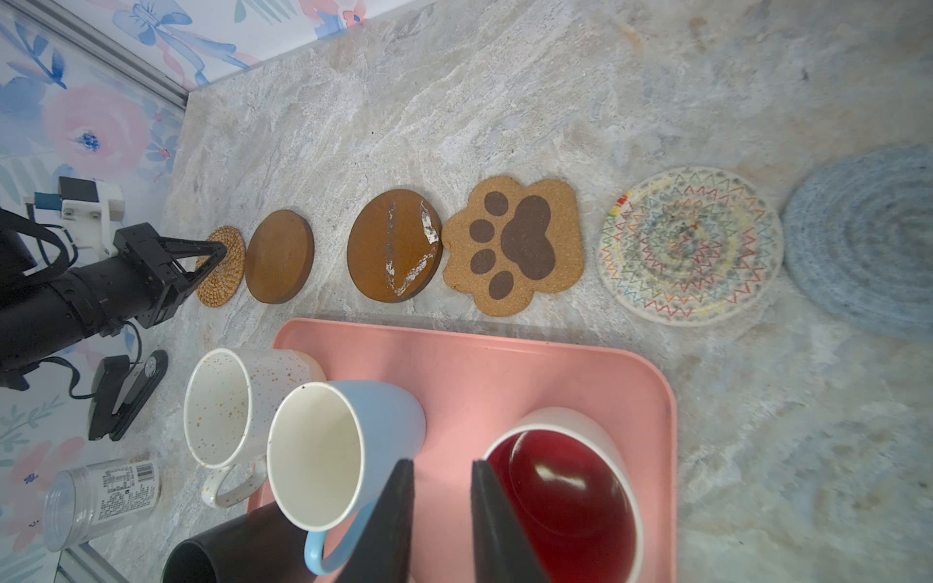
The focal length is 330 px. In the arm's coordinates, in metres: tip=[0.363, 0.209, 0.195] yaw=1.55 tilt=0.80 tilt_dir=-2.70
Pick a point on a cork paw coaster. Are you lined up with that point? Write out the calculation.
Cork paw coaster: at (513, 244)
Where the gripper would land if it went straight down: (521, 430)
Offset right in the picture ≈ -0.018 m
Offset up in the picture ≈ 0.132 m
Picture right, in the arm's axes = (cos(yaw), sin(yaw)) = (cos(1.55), sin(1.55)) = (0.021, 1.000)
Picture up, in the arm's axes = (-sin(yaw), cos(yaw)) = (-1.000, 0.021)
Move = offset right × picture right + offset up × picture up = -0.018 × (0.021, 1.000) + 0.132 × (-1.000, 0.021) = (-0.132, -0.015) m
Goal = tip + move = (0.363, 0.209) + (-0.132, -0.015) = (0.231, 0.194) m
Distance to move = √((-0.132)² + (-0.015)²) = 0.133 m
Lined up (within 0.02 m)? 0.133 ≥ 0.02, so no
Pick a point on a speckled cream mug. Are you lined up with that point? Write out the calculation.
Speckled cream mug: at (248, 371)
Where the gripper would land if it went straight down: (521, 430)
Offset right in the picture ≈ -0.215 m
Offset up in the picture ≈ 0.029 m
Picture right, in the arm's axes = (cos(yaw), sin(yaw)) = (cos(1.55), sin(1.55)) = (0.021, 1.000)
Picture up, in the arm's axes = (-sin(yaw), cos(yaw)) = (-1.000, 0.021)
Move = offset right × picture right + offset up × picture up = -0.215 × (0.021, 1.000) + 0.029 × (-1.000, 0.021) = (-0.034, -0.214) m
Goal = tip + move = (0.363, 0.209) + (-0.034, -0.214) = (0.329, -0.005) m
Distance to move = √((-0.034)² + (-0.214)²) = 0.217 m
Lined up (within 0.02 m)? 0.217 ≥ 0.02, so no
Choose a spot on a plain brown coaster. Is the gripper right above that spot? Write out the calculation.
Plain brown coaster: at (280, 253)
Where the gripper would land if it went straight down: (521, 430)
Offset right in the picture ≈ -0.307 m
Offset up in the picture ≈ 0.163 m
Picture right, in the arm's axes = (cos(yaw), sin(yaw)) = (cos(1.55), sin(1.55)) = (0.021, 1.000)
Picture up, in the arm's axes = (-sin(yaw), cos(yaw)) = (-1.000, 0.021)
Move = offset right × picture right + offset up × picture up = -0.307 × (0.021, 1.000) + 0.163 × (-1.000, 0.021) = (-0.169, -0.304) m
Goal = tip + move = (0.363, 0.209) + (-0.169, -0.304) = (0.194, -0.095) m
Distance to move = √((-0.169)² + (-0.304)²) = 0.348 m
Lined up (within 0.02 m)? 0.348 ≥ 0.02, so no
